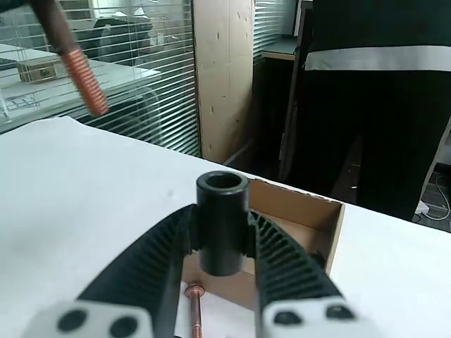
how long is the black sleeve seen at <222, 247>
Measure in centimetres. Format: JSON
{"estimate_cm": 4.6}
how wide is the black sleeve seen at <222, 247>, more than 4 cm? Format: JSON
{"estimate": false}
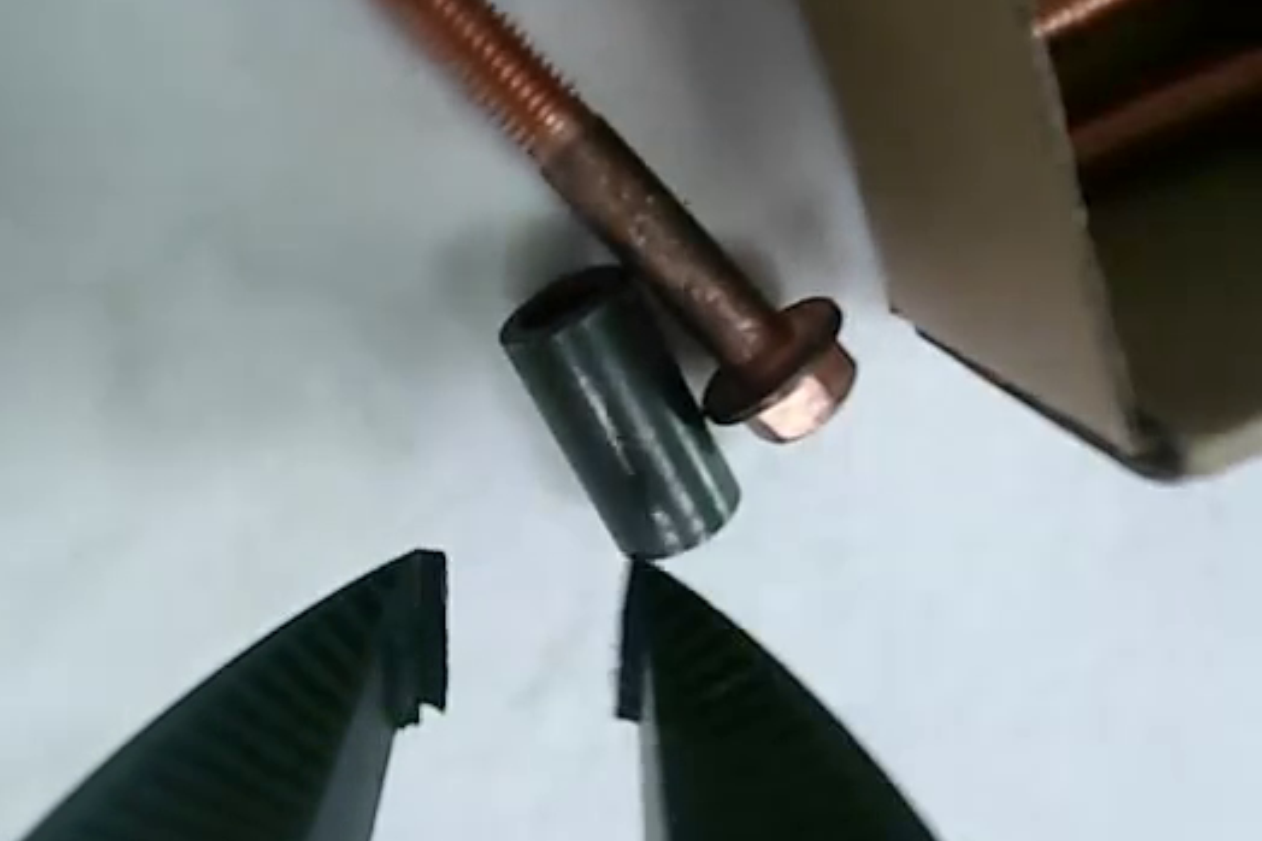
how long is the dark sleeve seen at <617, 410>
Measure in centimetres. Format: JSON
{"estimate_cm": 3.8}
how wide is the dark sleeve seen at <617, 410>, more than 3.3 cm? Format: JSON
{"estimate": false}
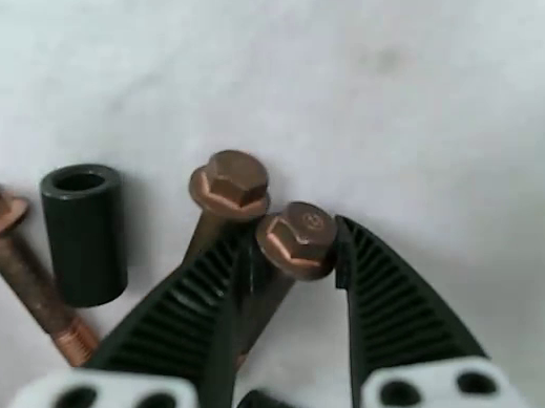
how long is the black loose sleeve seen at <82, 235>
Measure in centimetres. Format: JSON
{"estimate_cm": 4.1}
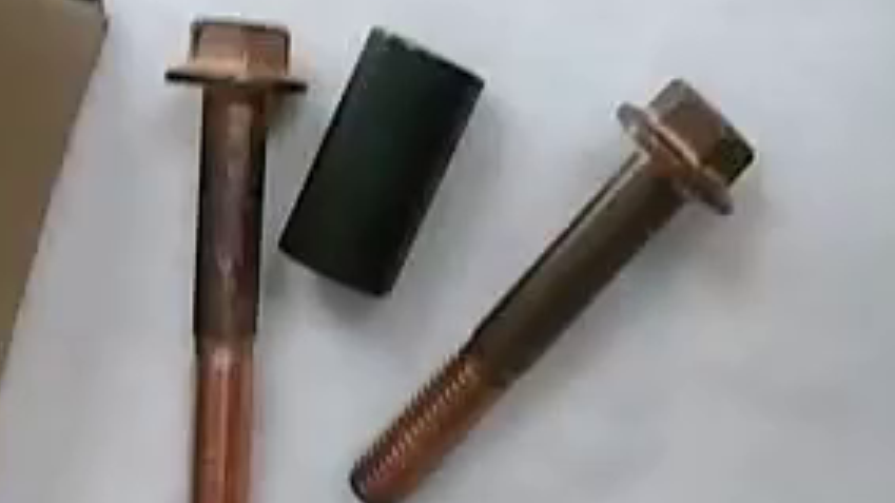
how long is the loose black sleeve seen at <381, 159>
Measure in centimetres. Format: JSON
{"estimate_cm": 3.6}
